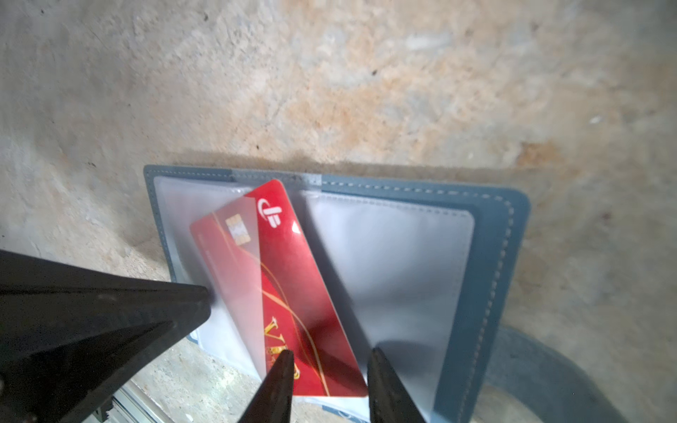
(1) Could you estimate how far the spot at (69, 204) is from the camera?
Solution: Roughly 18.7 cm.
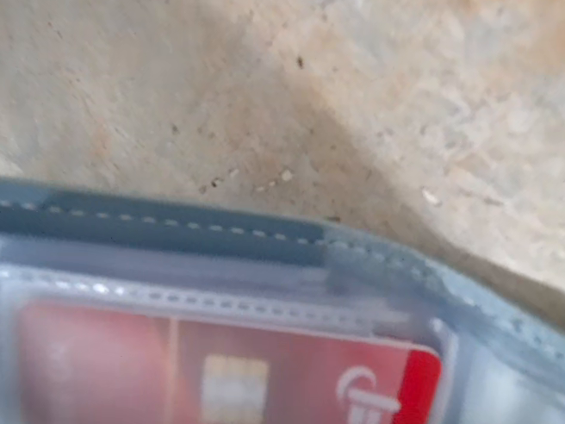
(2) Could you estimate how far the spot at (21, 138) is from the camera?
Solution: Roughly 16.6 cm.
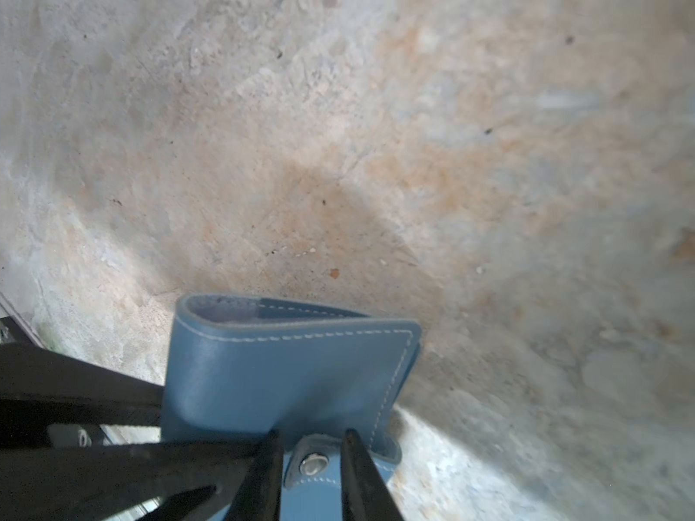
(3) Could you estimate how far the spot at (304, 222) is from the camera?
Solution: Roughly 11.3 cm.
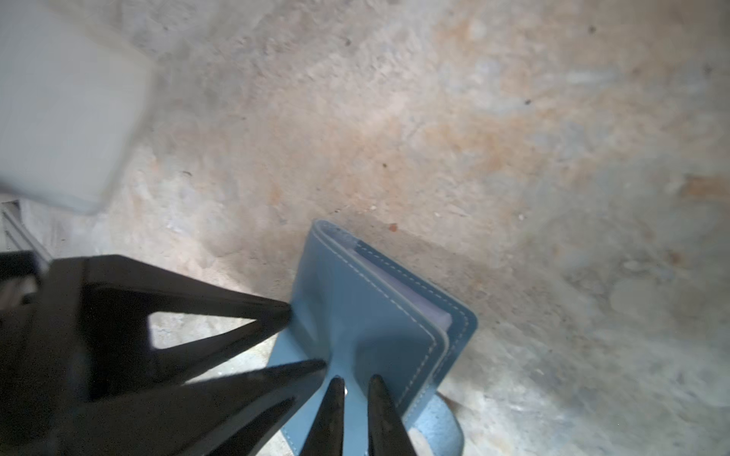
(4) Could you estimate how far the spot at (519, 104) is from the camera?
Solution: Roughly 8.5 cm.
